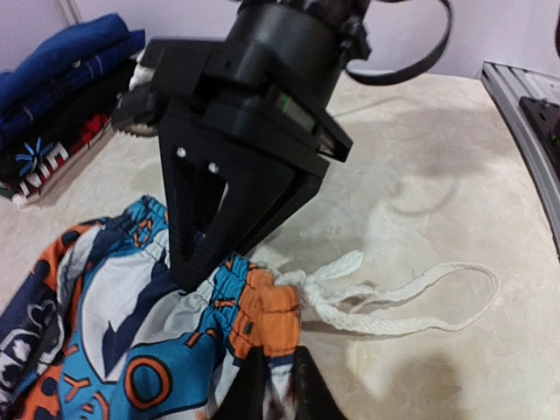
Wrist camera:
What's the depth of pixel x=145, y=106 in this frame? 15.2 centimeters.
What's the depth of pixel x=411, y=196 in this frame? 19.8 centimeters.
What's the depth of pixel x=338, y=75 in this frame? 11.9 centimeters.
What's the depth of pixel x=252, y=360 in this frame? 8.1 centimeters.
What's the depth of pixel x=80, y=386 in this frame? 10.3 centimeters.
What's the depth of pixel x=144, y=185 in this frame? 26.0 centimeters.
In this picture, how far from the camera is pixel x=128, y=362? 9.0 centimeters.
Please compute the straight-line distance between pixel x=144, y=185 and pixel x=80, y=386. 19.2 centimeters.
